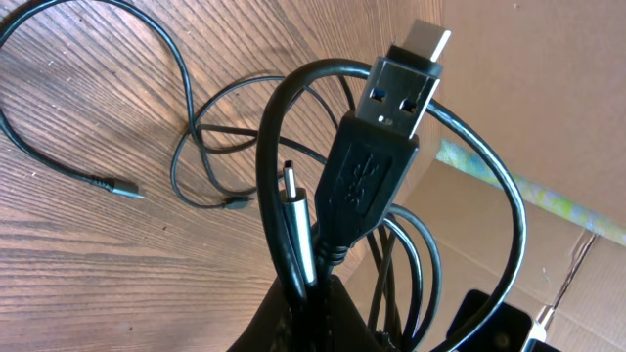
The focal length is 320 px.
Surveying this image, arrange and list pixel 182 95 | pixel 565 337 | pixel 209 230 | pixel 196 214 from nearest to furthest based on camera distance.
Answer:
pixel 182 95
pixel 196 214
pixel 209 230
pixel 565 337

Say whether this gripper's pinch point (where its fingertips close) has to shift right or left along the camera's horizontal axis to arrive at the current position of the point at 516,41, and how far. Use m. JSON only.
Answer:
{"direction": "right", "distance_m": 0.320}

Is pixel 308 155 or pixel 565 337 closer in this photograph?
pixel 308 155

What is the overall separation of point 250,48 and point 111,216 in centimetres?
19.2

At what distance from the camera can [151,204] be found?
294 millimetres

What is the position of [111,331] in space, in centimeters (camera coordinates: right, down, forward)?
(-21.5, 16.5, 33.4)

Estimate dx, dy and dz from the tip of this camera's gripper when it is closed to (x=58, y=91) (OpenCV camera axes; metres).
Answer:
(-0.162, -0.088, 0.105)

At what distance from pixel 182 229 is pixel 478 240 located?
0.77m

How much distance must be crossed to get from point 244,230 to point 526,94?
54.5cm

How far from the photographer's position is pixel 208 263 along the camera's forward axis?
0.40m

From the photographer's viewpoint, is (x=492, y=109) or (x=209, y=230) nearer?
(x=209, y=230)

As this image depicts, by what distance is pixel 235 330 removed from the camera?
0.54 meters

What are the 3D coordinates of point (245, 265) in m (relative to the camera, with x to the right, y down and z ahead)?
(-0.100, 0.131, 0.468)

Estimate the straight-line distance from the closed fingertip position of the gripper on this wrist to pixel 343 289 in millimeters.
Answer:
18

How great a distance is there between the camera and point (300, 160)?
1.443 ft

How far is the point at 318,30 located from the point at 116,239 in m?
0.29

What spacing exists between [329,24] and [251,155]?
169mm

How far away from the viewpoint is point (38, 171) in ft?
0.70

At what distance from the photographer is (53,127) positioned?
20.8cm

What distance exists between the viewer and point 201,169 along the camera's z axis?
31.7 cm

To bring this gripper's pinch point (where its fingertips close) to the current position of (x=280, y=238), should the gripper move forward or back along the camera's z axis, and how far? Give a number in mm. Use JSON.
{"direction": "back", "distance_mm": 24}

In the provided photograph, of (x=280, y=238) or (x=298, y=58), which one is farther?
(x=298, y=58)

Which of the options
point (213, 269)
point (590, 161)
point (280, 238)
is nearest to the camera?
point (280, 238)

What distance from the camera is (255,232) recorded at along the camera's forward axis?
44.3 centimetres

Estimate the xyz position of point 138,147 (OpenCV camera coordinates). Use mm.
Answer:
(-143, -24, 258)

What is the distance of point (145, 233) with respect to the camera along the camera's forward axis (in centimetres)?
30.5
